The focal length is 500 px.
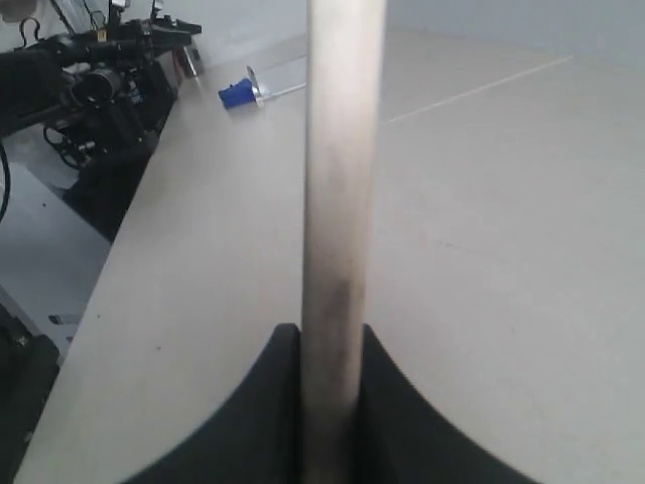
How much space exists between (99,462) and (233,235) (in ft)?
0.893

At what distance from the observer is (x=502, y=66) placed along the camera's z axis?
79.0cm

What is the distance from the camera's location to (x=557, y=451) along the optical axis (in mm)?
237

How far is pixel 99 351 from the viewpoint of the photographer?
42.5 centimetres

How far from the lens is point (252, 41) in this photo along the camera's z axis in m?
1.785

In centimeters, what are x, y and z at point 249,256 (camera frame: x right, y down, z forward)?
(-7.1, 3.3, 49.3)

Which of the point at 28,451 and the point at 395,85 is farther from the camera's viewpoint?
the point at 395,85

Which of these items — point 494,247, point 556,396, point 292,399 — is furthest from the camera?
point 494,247

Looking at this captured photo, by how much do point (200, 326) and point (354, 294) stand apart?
355 millimetres

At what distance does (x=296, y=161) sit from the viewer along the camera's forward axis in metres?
0.694

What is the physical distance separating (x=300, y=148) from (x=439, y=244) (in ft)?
1.228

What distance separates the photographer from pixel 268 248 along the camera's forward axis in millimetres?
495

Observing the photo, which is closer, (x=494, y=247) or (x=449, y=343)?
(x=449, y=343)

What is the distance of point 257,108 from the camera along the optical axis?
1.053 m

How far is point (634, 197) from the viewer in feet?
1.299

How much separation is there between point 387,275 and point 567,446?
0.183 m

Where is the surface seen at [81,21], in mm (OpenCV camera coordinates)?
(-540, -453, 1129)

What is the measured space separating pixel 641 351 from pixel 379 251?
0.675ft

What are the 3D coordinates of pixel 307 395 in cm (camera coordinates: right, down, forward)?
(-0.2, 3.0, 8.8)

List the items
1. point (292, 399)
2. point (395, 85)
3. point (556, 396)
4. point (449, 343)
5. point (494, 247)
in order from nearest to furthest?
point (292, 399) < point (556, 396) < point (449, 343) < point (494, 247) < point (395, 85)

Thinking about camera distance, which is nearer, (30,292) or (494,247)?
(494,247)

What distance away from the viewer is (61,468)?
1.054ft

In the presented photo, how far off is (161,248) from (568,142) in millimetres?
452
